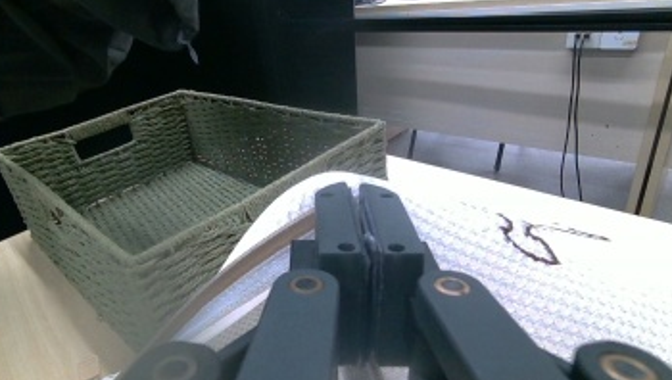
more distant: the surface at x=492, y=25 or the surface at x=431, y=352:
the surface at x=492, y=25
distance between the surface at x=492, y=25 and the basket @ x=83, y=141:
941 mm
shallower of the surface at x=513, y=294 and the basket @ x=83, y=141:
the surface at x=513, y=294
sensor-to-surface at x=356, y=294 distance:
81 mm
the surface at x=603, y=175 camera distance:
1419 mm
